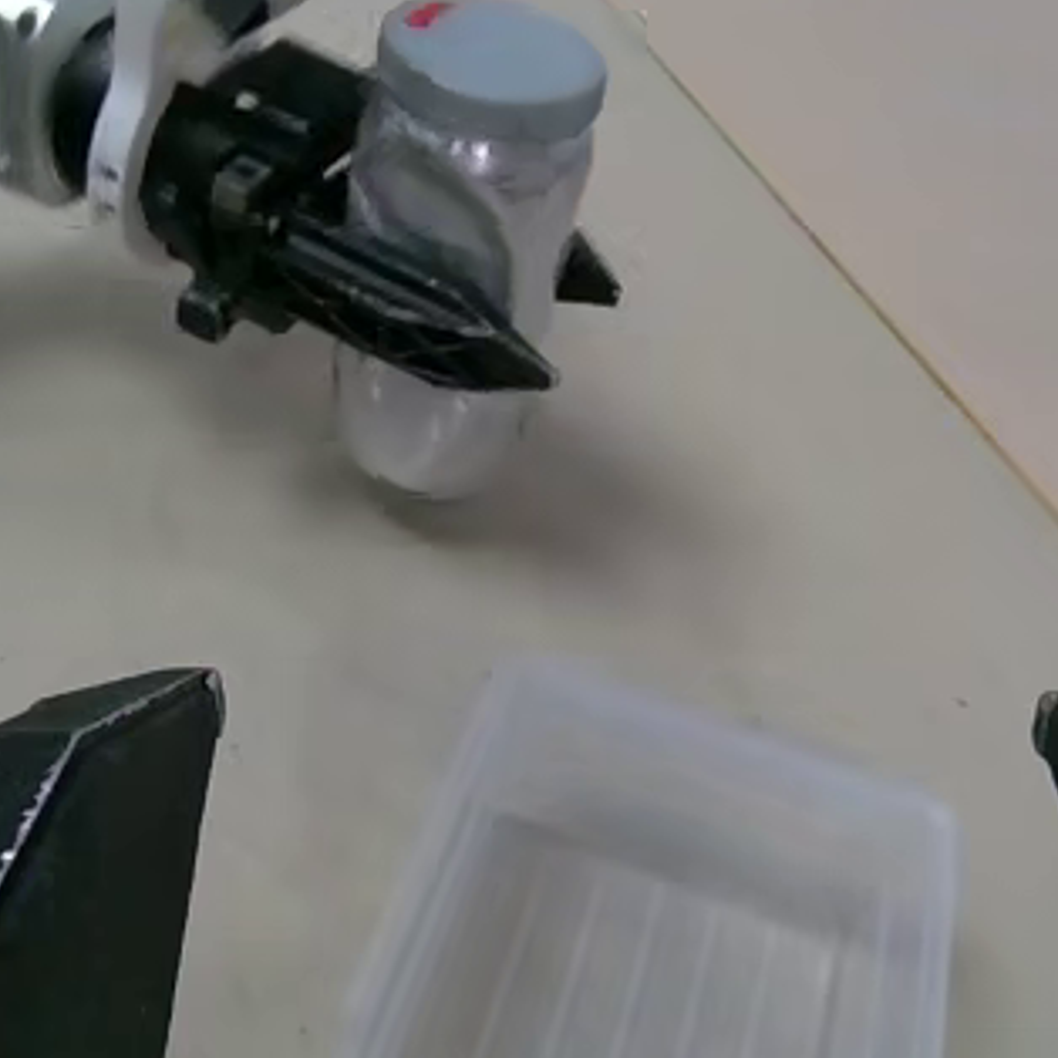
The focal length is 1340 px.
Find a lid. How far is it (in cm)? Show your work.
Position in the image: (483, 65)
Edges: (378, 58), (603, 75)
Span in pixels = √((603 − 378)² + (75 − 58)²) = 226 px
Real span ≈ 5.1 cm
Depth = focal length × real span / span in pixels = 1340 × 5.1 / 226 = 30.2 cm
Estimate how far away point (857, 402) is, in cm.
46.0
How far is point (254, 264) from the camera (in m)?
0.319
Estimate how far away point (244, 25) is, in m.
0.311
